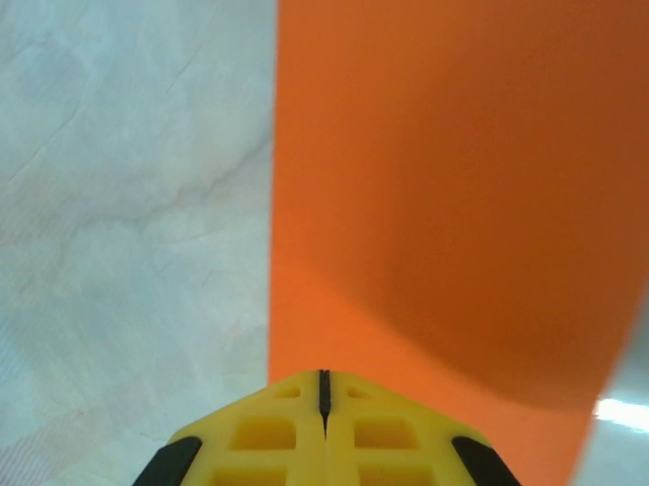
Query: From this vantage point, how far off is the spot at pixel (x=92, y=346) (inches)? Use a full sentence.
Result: The spot at pixel (x=92, y=346) appears at a camera distance of 8.8 inches.
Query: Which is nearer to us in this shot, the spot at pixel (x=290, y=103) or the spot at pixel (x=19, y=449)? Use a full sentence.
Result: Of the two, the spot at pixel (x=290, y=103) and the spot at pixel (x=19, y=449), the one nearest the camera is the spot at pixel (x=290, y=103).
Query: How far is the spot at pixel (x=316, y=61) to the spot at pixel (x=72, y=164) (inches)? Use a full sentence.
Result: Going straight from the spot at pixel (x=316, y=61) to the spot at pixel (x=72, y=164) covers 5.6 inches.
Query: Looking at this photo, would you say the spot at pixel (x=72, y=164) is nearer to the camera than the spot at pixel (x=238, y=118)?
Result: No.
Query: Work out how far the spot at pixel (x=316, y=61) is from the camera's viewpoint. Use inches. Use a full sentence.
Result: The spot at pixel (x=316, y=61) sits 4.1 inches from the camera.
